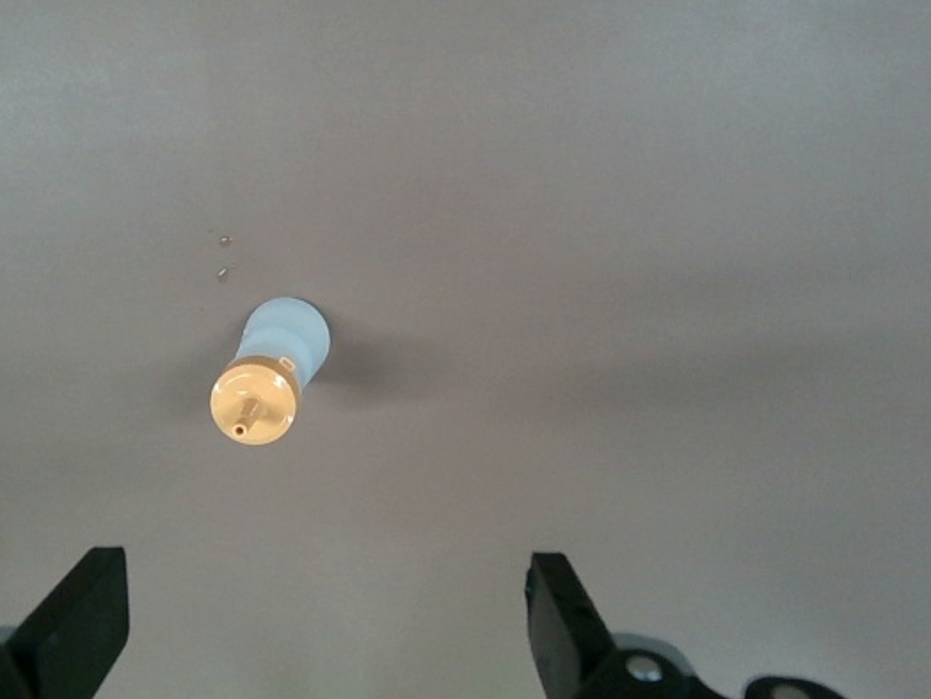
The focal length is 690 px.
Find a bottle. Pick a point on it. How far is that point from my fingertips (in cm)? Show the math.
Where the fingertips would meet: at (334, 566), depth ≈ 16.4 cm
Bottle: at (286, 340), depth ≈ 48.1 cm
Forward = object depth − fingertip depth = 48.1 − 16.4 = 31.7 cm
Right of the fingertips ≈ -5.4 cm
Down from the fingertips ≈ -4.3 cm
Straight-line distance = √(forward² + right² + down²) = √(31.7² + (-5.4)² + (-4.3)²) = 32.4 cm
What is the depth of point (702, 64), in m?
0.52
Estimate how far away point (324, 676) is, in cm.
65.1
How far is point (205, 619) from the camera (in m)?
0.64
